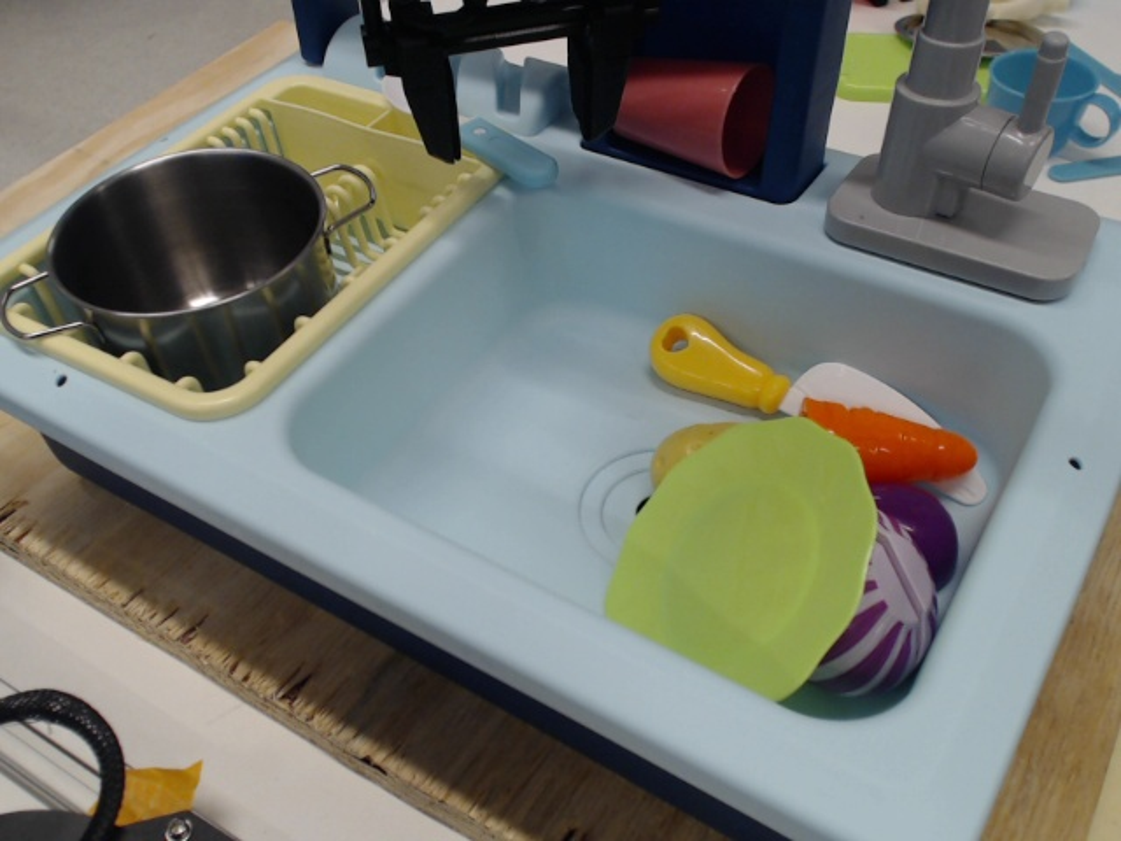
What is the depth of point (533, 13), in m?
0.370
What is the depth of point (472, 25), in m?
0.366
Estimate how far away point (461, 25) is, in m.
0.366
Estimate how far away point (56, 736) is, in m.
0.277
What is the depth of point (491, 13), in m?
0.370
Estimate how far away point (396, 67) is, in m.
0.361
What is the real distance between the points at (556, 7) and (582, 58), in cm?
2.3
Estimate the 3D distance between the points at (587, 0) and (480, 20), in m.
0.039
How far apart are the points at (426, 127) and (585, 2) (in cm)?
7.1
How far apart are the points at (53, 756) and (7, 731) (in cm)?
1.6
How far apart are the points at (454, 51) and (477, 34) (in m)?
0.010
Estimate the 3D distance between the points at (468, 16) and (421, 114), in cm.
3.7
